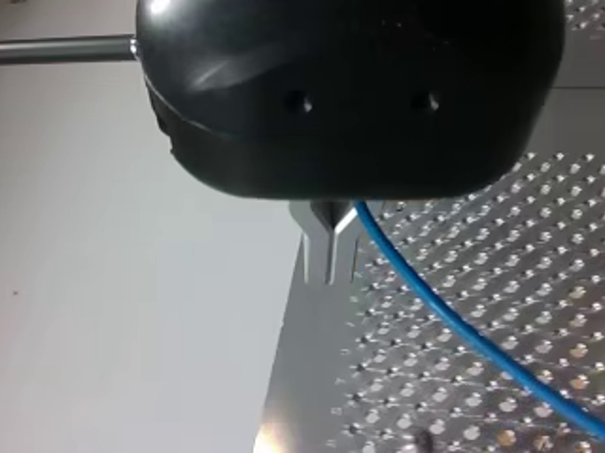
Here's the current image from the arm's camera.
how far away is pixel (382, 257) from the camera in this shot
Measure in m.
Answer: ~0.422 metres
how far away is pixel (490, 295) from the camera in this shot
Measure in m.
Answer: ~0.390 metres
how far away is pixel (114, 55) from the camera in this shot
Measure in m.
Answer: ~0.674 metres
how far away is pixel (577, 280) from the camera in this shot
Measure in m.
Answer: ~0.383 metres
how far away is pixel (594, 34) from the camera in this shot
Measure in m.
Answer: ~0.489 metres
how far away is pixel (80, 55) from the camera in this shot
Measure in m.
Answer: ~0.687 metres
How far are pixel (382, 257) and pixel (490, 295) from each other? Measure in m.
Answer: ~0.078 metres
